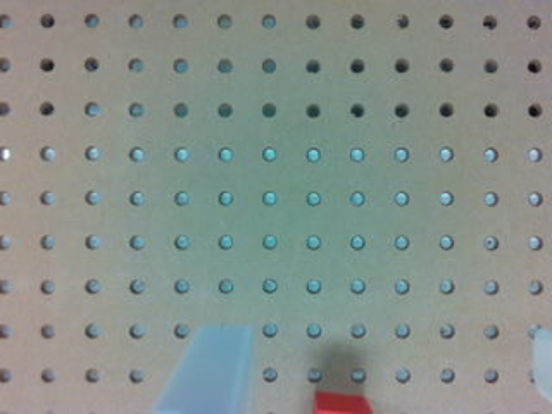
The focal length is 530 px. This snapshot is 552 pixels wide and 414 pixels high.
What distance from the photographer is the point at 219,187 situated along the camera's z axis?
30.2cm

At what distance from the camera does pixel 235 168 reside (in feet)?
0.991

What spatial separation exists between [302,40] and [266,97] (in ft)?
0.126

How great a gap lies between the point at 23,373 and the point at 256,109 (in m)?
0.199

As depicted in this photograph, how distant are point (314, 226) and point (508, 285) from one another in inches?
4.48

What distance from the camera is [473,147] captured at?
302mm

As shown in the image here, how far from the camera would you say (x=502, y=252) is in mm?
302

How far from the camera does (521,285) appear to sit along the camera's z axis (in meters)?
0.302

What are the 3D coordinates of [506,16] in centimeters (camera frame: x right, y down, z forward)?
(13.0, -10.8, 30.3)

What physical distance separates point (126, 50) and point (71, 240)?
112 millimetres

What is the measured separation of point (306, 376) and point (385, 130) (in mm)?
147

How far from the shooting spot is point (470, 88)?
11.92 inches

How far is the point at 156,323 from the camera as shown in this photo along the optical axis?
301 millimetres

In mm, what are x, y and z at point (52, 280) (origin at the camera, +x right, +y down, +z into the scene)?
(-127, 42, 302)

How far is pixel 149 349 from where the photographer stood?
30.1cm

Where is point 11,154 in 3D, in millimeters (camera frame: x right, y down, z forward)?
(-151, -29, 303)

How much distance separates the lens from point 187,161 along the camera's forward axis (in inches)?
11.90

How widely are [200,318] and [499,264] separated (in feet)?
0.564
